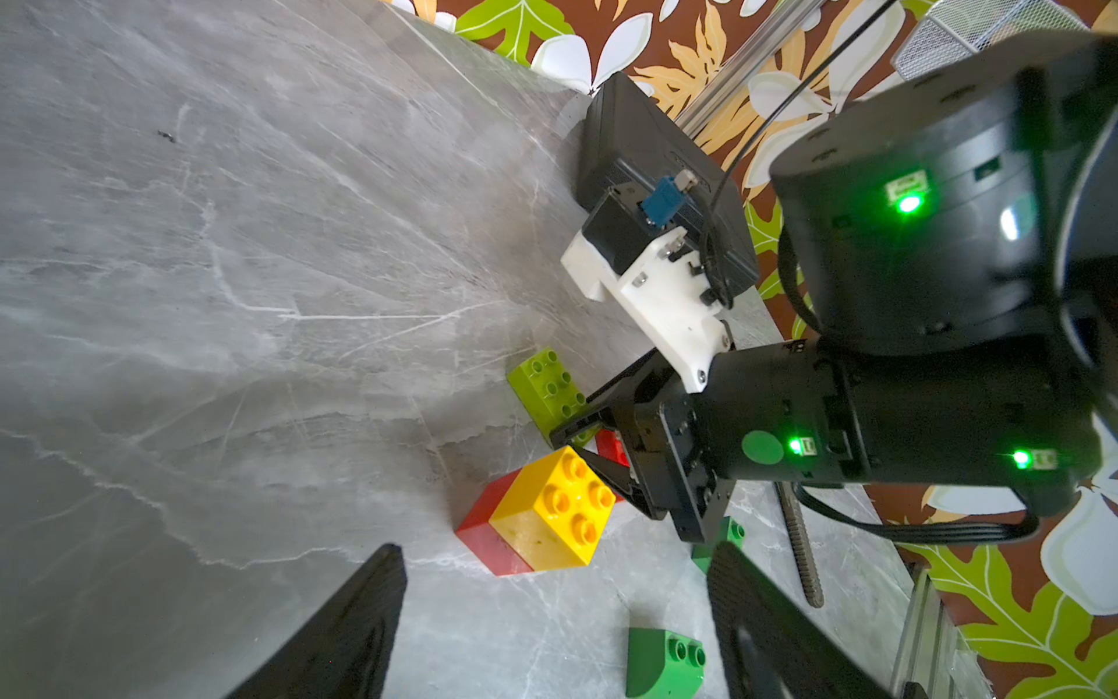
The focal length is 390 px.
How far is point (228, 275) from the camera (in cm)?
18.9
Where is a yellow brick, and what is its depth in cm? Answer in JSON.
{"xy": [549, 518], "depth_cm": 15.1}
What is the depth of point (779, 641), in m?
0.068
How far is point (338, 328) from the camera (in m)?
0.210
